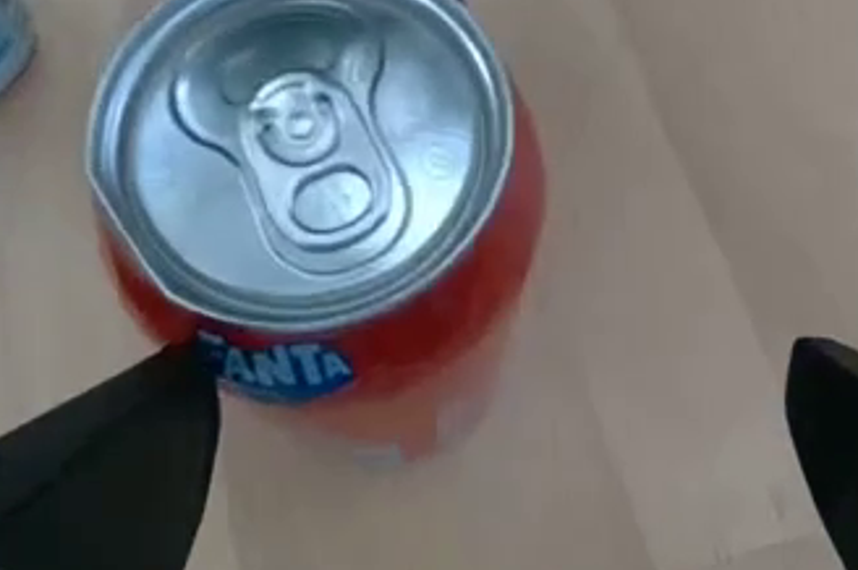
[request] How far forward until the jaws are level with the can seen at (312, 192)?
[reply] 0.9 centimetres more.
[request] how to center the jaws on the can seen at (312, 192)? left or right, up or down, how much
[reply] It needs 2.6 centimetres to the left and 2.3 centimetres up.
